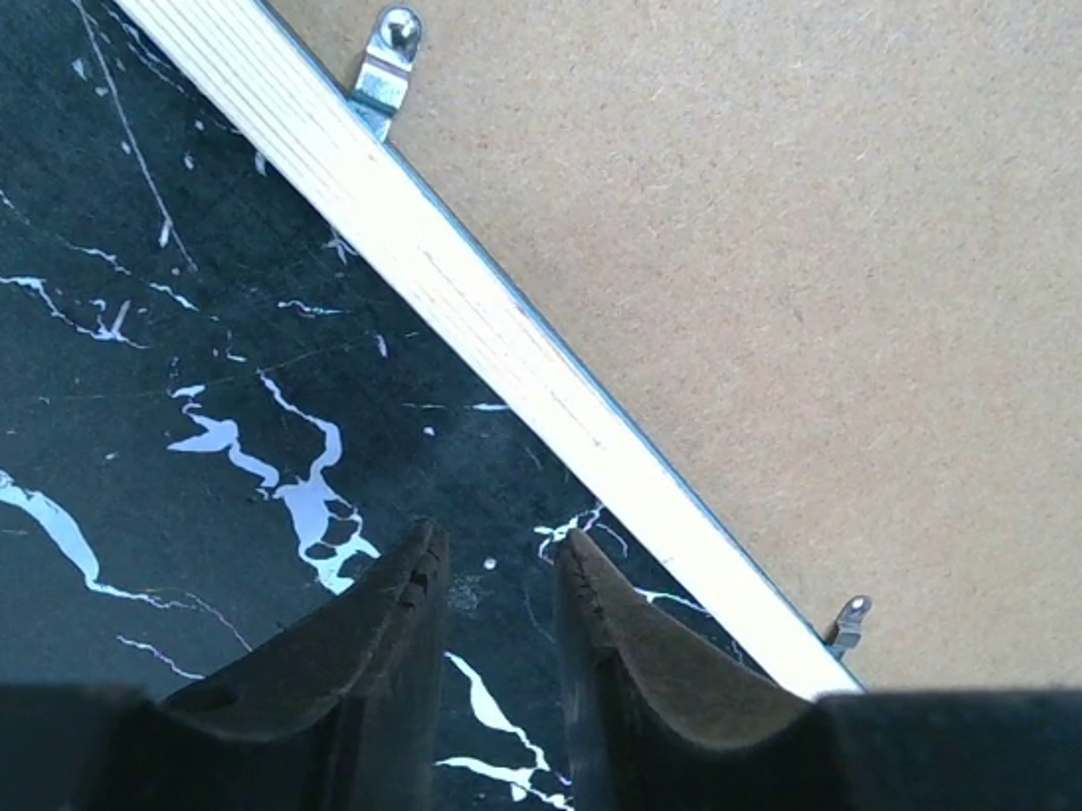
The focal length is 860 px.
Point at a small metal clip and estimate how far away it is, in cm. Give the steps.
Location: (394, 40)
Edge pixels: (368, 125), (406, 6)
Size in the image = sqrt((406 - 368)^2 + (125 - 6)^2) = 125 px
True size ≈ 1.9 cm
Distance = focal length * true size / size in the image = 860 * 1.9 / 125 = 13.1 cm
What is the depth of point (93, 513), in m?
0.171
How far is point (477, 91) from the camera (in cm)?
14.0
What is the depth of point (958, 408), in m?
0.196
